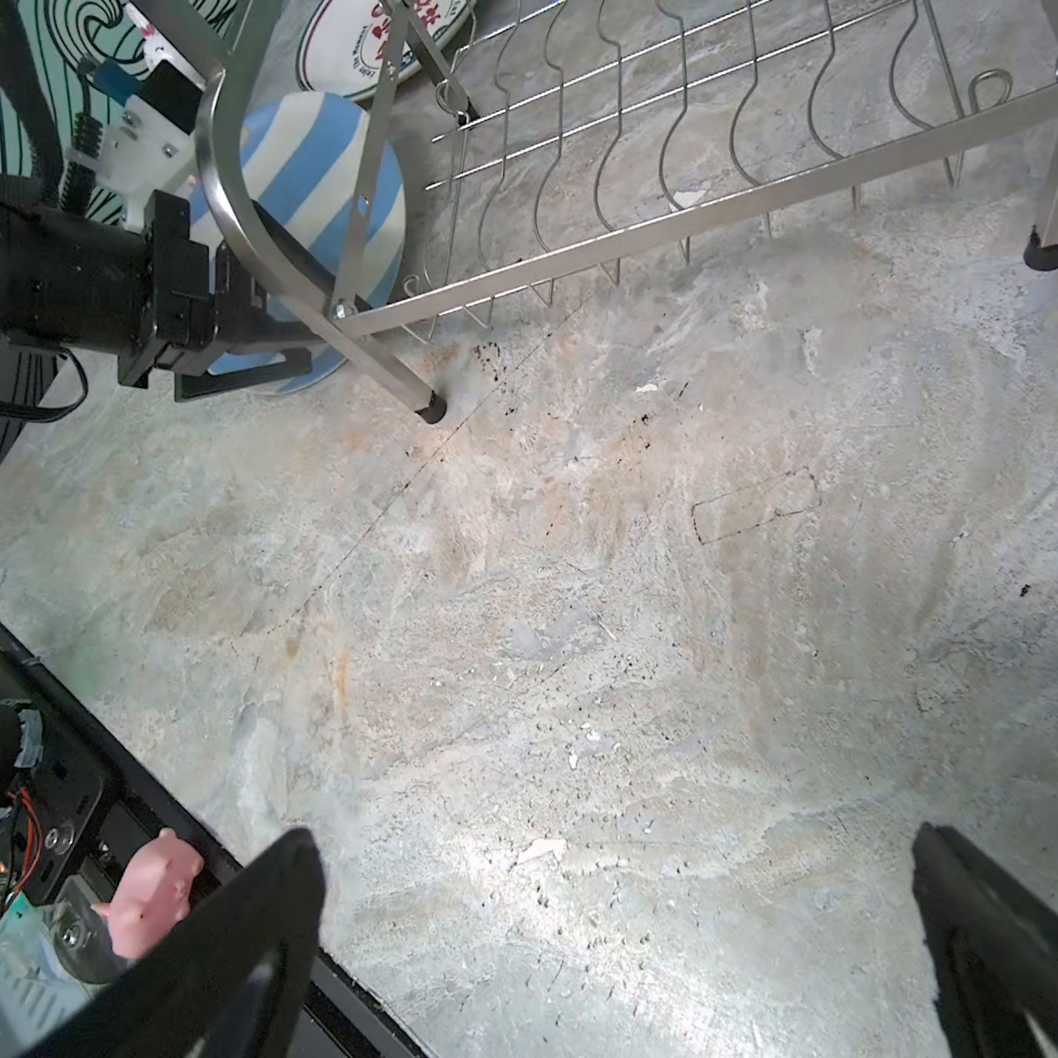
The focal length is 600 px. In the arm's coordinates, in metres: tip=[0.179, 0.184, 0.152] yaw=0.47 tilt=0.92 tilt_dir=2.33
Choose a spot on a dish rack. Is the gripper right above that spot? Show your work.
Dish rack: pixel (651, 71)
Going straight down, the gripper lands at: (748, 820)
Error right in the picture ≈ -0.020 m
Error up in the picture ≈ 0.406 m
Picture right, in the arm's axes = (cos(yaw), sin(yaw)) = (cos(0.47), sin(0.47)) = (0.892, 0.453)
Picture up, in the arm's axes = (-sin(yaw), cos(yaw)) = (-0.453, 0.892)
Move = error right × picture right + error up × picture up = -0.020 × (0.892, 0.453) + 0.406 × (-0.453, 0.892) = (-0.202, 0.353) m
Target = tip + move = (0.179, 0.184) + (-0.202, 0.353) = (-0.023, 0.537) m
Distance to move = √((-0.202)² + 0.353²) = 0.407 m
Lined up (within 0.02 m)? 0.407 ≥ 0.02, so no
